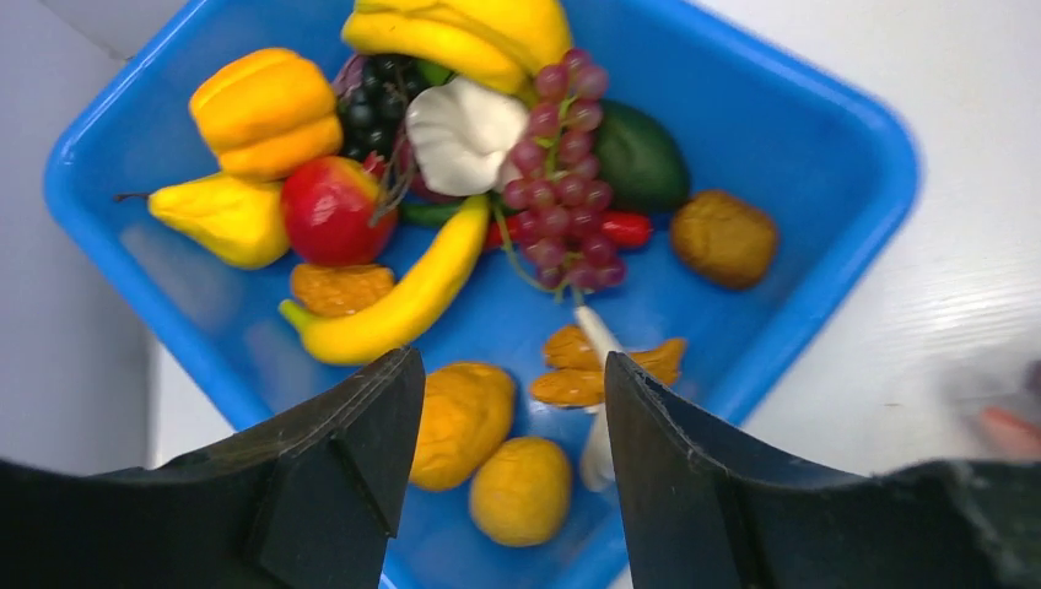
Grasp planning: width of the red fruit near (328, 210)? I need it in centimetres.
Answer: 6.0 centimetres
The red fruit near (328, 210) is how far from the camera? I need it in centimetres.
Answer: 33.4 centimetres
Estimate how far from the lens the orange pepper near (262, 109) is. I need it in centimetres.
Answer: 32.3 centimetres
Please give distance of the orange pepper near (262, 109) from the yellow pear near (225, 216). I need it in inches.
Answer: 3.2 inches
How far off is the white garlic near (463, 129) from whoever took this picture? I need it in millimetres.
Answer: 317 millimetres
